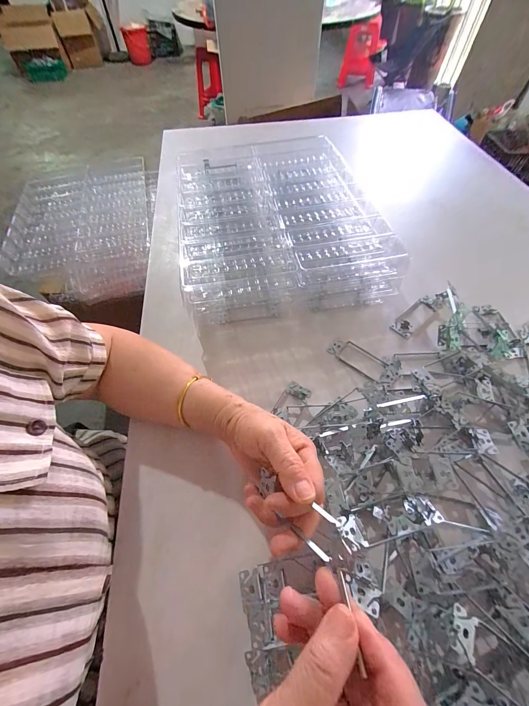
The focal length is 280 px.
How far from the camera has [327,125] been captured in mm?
906

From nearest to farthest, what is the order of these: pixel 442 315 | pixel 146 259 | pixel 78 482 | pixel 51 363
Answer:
pixel 78 482, pixel 51 363, pixel 442 315, pixel 146 259

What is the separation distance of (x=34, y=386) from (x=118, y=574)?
223mm

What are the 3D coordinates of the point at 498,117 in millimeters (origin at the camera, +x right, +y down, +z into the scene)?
(1474, -1479, 1739)

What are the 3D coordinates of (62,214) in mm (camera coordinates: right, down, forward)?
(-556, -381, 761)

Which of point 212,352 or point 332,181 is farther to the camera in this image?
point 332,181

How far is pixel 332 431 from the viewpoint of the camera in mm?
332

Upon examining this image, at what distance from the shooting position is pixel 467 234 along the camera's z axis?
0.67 m

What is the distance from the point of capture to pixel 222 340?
0.45 m

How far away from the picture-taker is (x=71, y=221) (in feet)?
2.44

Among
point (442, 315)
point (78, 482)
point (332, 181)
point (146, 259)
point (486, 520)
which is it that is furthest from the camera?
point (146, 259)

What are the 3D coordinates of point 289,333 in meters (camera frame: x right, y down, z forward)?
(0.041, -0.033, 0.460)

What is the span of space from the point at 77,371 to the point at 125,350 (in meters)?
0.06

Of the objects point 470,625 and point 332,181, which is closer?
point 470,625

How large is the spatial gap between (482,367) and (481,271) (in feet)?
1.34

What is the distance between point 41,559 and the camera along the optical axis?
0.625ft

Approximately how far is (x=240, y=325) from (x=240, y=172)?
14.84 inches

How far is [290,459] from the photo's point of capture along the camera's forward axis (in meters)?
0.24

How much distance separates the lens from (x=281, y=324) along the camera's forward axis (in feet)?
1.54

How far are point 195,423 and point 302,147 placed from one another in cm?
61.3

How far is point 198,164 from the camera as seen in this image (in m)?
0.60

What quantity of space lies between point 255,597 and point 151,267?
554 millimetres
